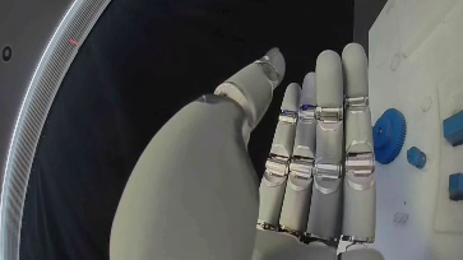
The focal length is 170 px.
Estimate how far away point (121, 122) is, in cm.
63.5
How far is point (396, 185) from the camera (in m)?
0.146
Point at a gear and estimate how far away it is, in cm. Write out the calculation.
Pixel: (389, 130)
Opposite edges: (389, 108), (389, 162)
Size in the image = 162 − 108 = 54 px
True size ≈ 5.7 cm
Distance = focal length × true size ÷ size in the image = 170 × 5.7 ÷ 54 = 17.9 cm
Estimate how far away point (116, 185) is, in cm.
57.3
